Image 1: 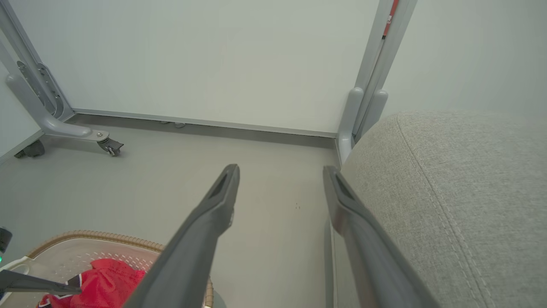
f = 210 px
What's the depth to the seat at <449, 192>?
about 7.2 inches
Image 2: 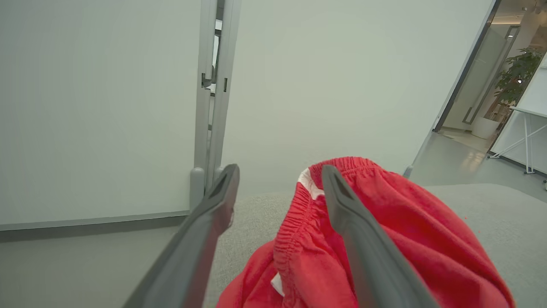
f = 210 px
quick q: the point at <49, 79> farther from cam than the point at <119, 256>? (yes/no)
no
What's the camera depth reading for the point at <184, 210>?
about 26.0 inches
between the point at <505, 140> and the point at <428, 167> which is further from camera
the point at <505, 140>
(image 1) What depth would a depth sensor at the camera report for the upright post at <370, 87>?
about 22.5 inches
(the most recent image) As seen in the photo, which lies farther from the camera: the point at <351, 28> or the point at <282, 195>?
the point at <351, 28>
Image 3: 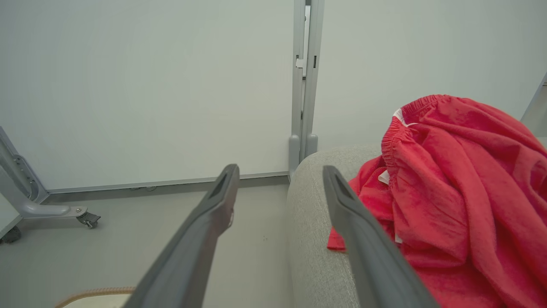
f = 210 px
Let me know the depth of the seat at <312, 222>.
about 12.8 inches
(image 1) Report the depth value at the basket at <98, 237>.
about 12.5 inches
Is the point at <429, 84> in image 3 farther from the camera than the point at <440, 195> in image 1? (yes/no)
yes
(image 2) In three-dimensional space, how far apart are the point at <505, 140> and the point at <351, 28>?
about 129.9 inches
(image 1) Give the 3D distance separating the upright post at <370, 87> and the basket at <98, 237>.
about 26.4 inches
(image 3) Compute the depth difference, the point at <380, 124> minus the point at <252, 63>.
about 5.7 inches
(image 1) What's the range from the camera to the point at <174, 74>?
about 23.7 inches
